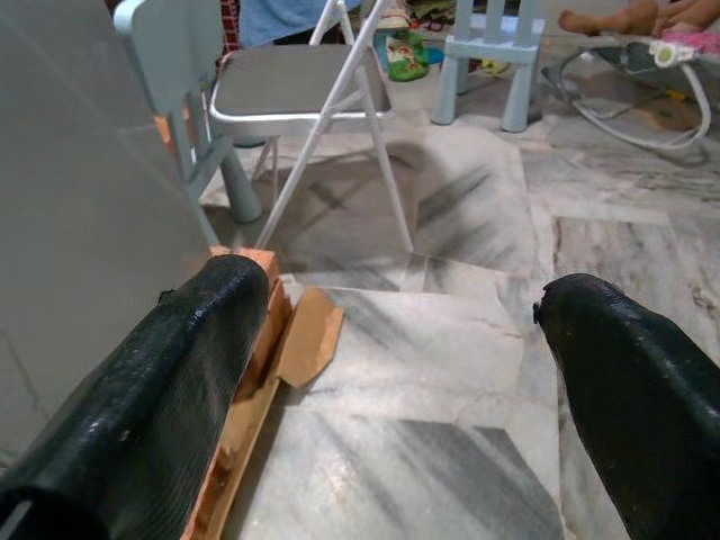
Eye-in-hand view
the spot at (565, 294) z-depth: 9 cm.
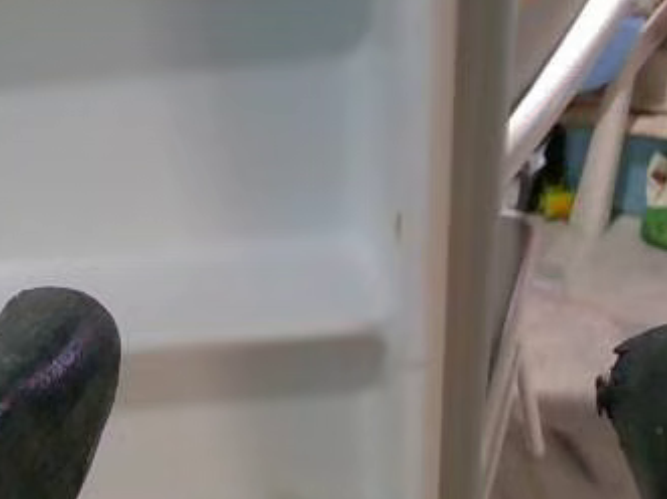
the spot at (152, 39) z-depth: 38 cm.
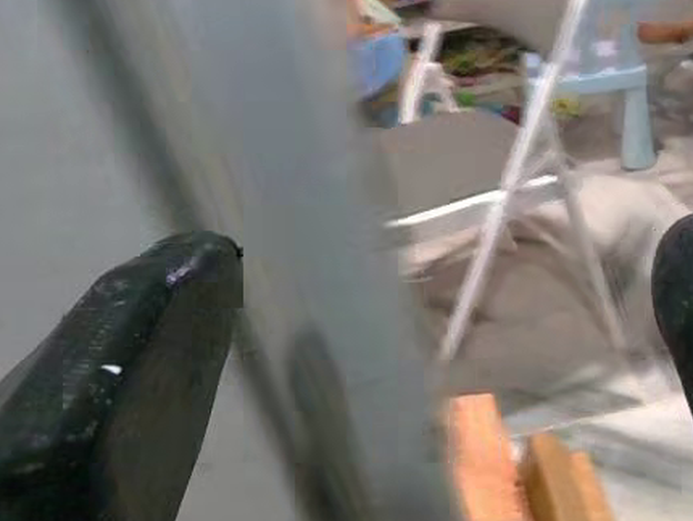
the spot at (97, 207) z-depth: 13 cm.
